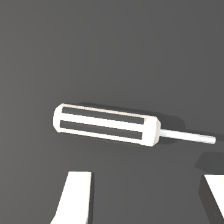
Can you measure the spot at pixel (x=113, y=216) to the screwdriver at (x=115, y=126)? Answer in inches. 2.4 inches
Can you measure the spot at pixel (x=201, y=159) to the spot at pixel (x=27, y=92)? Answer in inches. 4.6 inches
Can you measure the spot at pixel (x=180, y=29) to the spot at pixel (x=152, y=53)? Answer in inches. 0.9 inches
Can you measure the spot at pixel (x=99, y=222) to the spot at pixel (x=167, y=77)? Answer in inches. 4.0 inches
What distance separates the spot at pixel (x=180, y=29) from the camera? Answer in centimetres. 19.5 centimetres
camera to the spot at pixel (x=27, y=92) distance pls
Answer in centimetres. 19.8 centimetres
